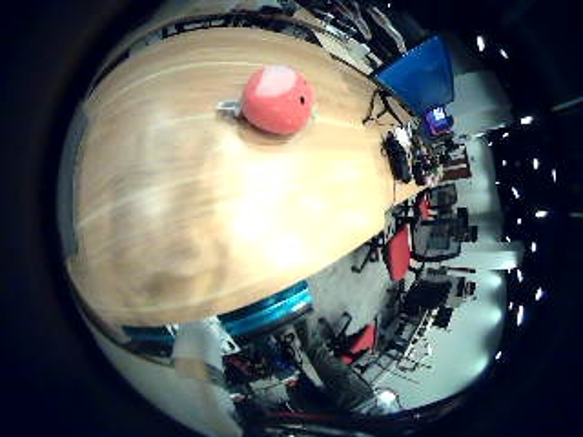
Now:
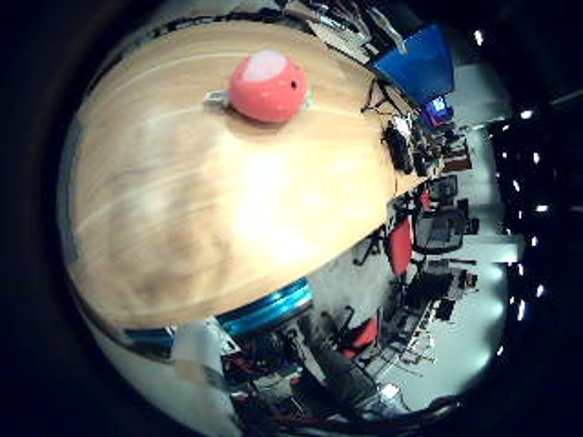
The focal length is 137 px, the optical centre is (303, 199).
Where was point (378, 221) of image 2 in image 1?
[376, 228]
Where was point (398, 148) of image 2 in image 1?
[397, 158]
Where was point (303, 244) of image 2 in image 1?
[305, 249]
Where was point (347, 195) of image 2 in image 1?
[347, 203]
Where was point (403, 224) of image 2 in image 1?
[401, 232]
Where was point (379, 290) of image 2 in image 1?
[377, 297]
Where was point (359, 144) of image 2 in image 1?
[360, 155]
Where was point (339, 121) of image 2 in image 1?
[342, 132]
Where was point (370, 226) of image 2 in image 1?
[369, 233]
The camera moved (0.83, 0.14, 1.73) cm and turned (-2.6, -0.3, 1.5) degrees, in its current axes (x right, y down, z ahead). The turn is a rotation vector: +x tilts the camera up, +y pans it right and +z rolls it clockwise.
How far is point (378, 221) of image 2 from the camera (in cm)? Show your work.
In image 1: (376, 228)
Lens distortion: too large to triangulate
Estimated depth ≈ 35.4 cm
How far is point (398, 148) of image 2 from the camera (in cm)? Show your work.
In image 1: (397, 158)
Lens distortion: too large to triangulate
Estimated depth ≈ 48.1 cm
